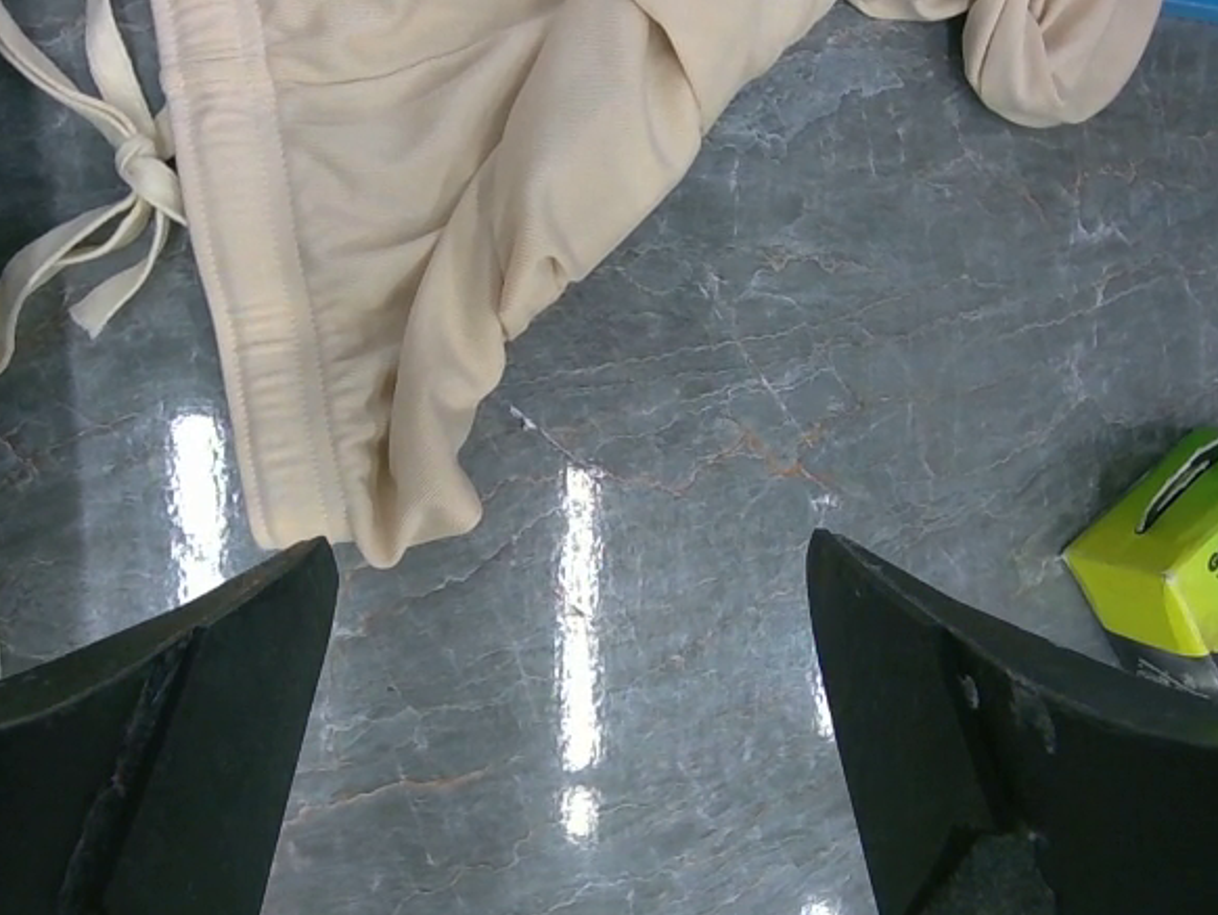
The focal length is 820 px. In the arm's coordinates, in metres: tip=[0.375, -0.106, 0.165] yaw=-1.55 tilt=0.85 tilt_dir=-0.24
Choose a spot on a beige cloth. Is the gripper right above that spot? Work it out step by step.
Beige cloth: pixel (421, 137)
Going straight down, the gripper lands at: (472, 492)
Gap right in the image ≈ -0.014 m
Gap up in the image ≈ 0.114 m
Image right, in the arm's axes = (cos(yaw), sin(yaw)) = (cos(-1.55), sin(-1.55)) = (0.021, -1.000)
Image up, in the arm's axes = (-sin(yaw), cos(yaw)) = (1.000, 0.021)
Move = gap right × image right + gap up × image up = -0.014 × (0.021, -1.000) + 0.114 × (1.000, 0.021) = (0.114, 0.016) m
Goal = tip + move = (0.375, -0.106) + (0.114, 0.016) = (0.489, -0.090) m
Length of the move = √(0.114² + 0.016²) = 0.115 m
Lined up (within 0.02 m)? 0.115 ≥ 0.02, so no
